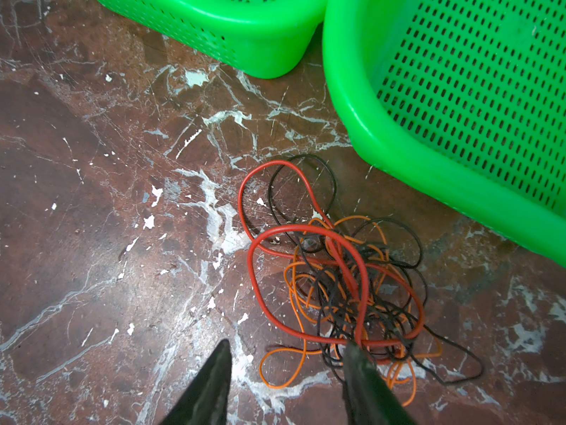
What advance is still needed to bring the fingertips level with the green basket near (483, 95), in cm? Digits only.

15.4

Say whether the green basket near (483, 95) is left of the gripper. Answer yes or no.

No.

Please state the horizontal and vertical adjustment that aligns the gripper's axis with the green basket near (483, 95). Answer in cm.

right 16.6, up 8.1

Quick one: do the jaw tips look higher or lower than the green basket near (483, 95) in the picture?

Lower.

